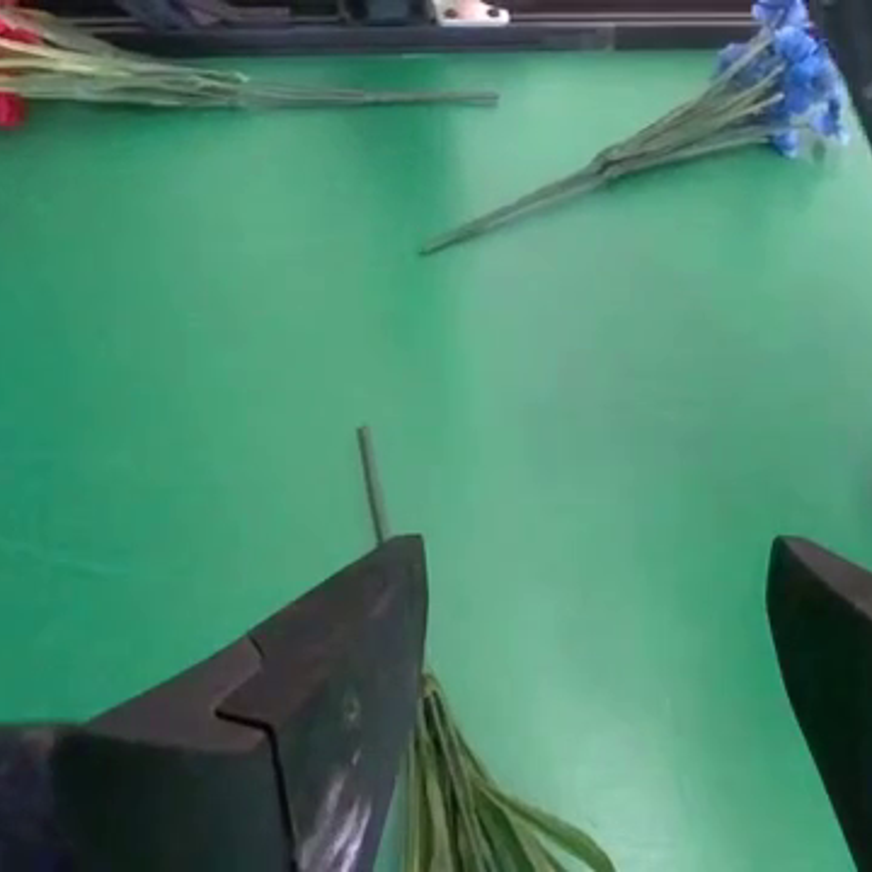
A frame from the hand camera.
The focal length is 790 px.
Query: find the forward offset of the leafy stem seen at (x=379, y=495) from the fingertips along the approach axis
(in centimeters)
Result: approx. 19.3 centimeters
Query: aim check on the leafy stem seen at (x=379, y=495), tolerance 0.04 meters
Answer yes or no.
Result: no
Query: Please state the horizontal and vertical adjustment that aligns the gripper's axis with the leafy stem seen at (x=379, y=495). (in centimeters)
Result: left: 7.2 centimeters / down: 7.8 centimeters
